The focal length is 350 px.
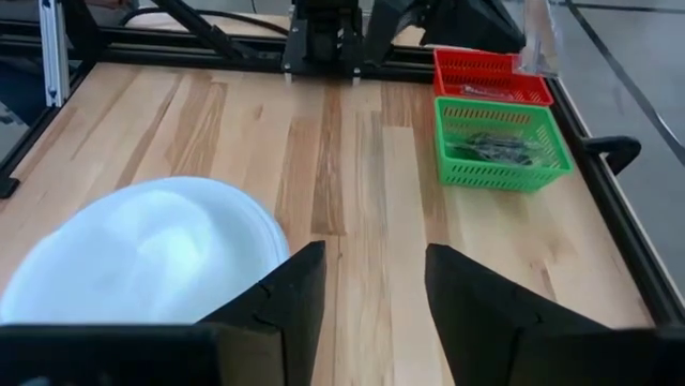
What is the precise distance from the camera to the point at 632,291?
1.220 ft

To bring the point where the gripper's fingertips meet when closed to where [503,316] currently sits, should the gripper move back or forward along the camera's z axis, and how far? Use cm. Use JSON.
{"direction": "back", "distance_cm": 4.6}

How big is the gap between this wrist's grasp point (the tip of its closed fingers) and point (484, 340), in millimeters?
44

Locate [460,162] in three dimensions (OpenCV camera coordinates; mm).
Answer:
(134, -37, 397)

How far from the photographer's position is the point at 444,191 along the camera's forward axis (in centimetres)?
43.8

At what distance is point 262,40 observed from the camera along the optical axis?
1.891 feet

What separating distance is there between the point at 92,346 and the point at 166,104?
1.775ft

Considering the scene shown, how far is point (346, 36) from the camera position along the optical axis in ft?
1.827

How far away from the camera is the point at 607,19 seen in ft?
8.719

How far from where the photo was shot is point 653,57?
93.30 inches

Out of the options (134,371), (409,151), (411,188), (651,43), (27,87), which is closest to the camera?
(134,371)

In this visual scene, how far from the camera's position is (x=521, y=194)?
443 millimetres

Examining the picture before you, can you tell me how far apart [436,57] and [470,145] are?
0.185 m

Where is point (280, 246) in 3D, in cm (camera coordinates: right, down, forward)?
(-2.6, 2.2, 14.6)

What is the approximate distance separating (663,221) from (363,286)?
182.5cm

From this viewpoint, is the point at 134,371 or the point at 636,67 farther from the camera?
the point at 636,67

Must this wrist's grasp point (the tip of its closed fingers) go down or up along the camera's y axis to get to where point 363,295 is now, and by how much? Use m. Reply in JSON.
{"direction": "down", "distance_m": 0.084}

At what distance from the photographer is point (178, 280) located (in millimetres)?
135

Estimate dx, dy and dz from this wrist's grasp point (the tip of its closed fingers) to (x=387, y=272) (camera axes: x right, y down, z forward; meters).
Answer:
(0.036, 0.064, 0.259)

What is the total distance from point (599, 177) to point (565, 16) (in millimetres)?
2936

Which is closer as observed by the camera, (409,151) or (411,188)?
(411,188)

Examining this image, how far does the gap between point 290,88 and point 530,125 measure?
0.353m

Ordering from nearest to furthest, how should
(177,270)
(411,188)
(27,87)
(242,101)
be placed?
(177,270)
(411,188)
(242,101)
(27,87)

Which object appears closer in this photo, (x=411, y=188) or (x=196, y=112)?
(x=411, y=188)

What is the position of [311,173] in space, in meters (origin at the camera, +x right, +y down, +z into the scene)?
(-0.040, -0.027, 0.443)

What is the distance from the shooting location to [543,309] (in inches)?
2.52

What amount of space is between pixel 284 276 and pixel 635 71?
118.52 inches
